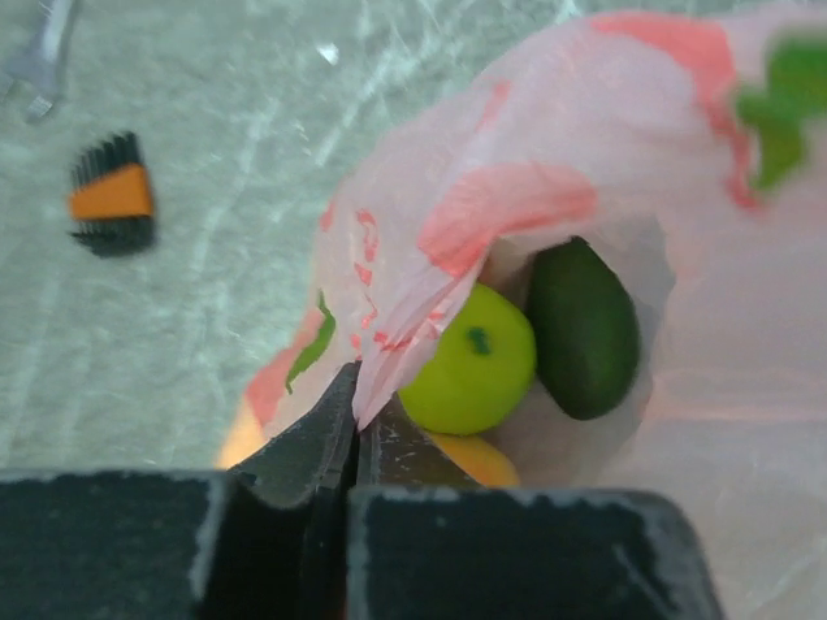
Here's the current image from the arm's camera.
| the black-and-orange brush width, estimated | 5 cm |
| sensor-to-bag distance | 27 cm |
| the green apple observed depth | 24 cm |
